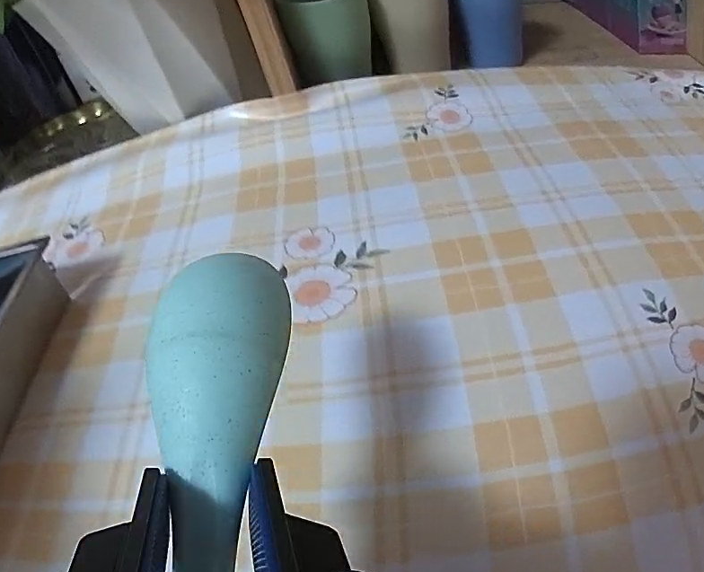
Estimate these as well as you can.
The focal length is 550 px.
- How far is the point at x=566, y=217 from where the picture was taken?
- 266 millimetres
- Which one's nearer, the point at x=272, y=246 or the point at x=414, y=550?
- the point at x=414, y=550
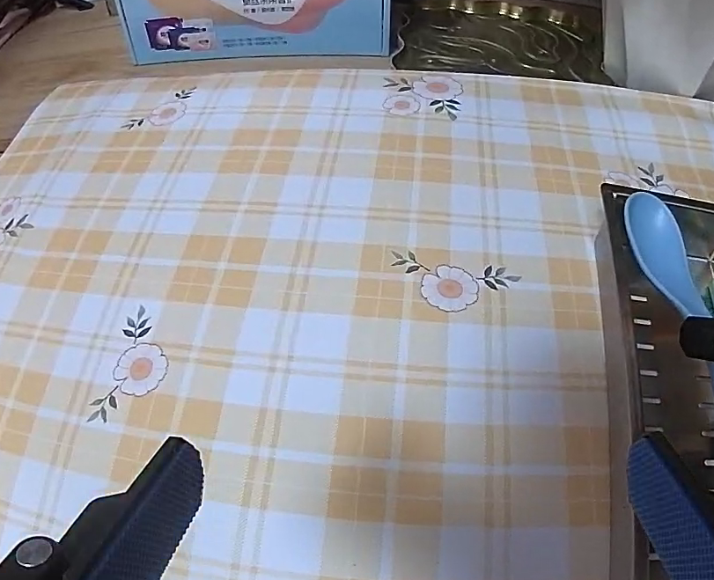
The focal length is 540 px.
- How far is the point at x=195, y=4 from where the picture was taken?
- 443 millimetres
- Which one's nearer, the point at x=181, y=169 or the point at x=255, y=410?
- the point at x=255, y=410
